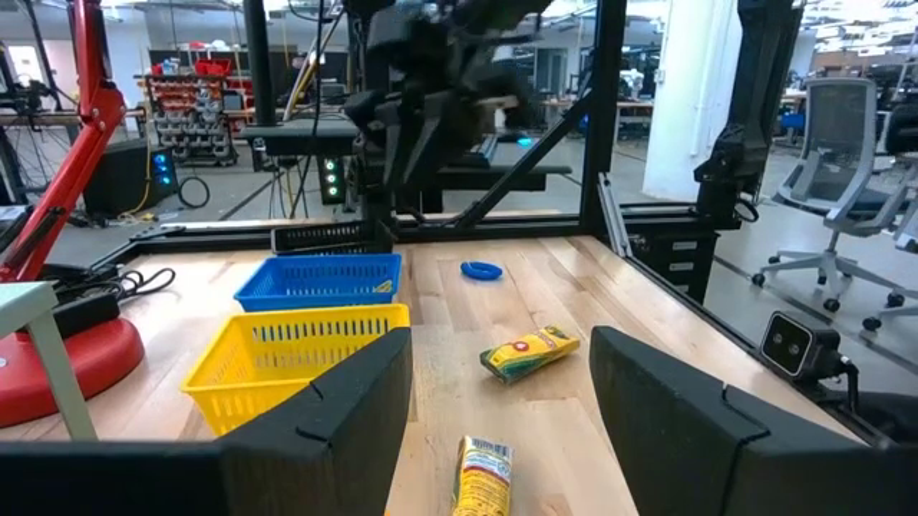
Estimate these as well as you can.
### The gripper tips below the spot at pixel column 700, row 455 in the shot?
No

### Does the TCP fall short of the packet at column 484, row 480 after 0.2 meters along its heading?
No

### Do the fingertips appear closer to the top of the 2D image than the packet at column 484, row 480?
Yes

